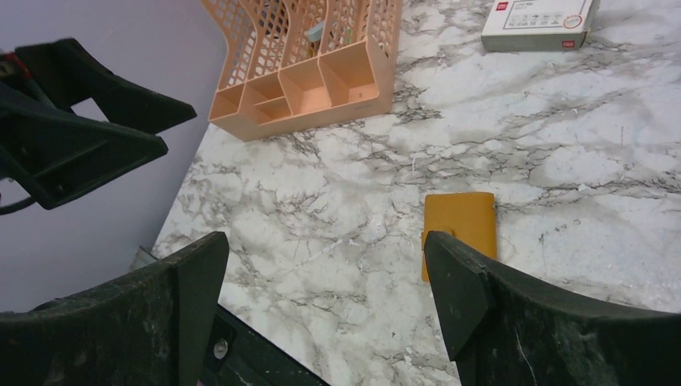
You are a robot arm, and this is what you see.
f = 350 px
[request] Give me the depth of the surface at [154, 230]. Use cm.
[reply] 79.5 cm
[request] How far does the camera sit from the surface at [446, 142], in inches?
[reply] 17.9 in
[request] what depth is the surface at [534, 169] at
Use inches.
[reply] 15.1 in
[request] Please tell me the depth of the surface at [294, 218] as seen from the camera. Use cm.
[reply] 55.7 cm
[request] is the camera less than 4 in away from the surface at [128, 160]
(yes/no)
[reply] No
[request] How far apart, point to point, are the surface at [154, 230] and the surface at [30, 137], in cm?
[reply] 63.2 cm
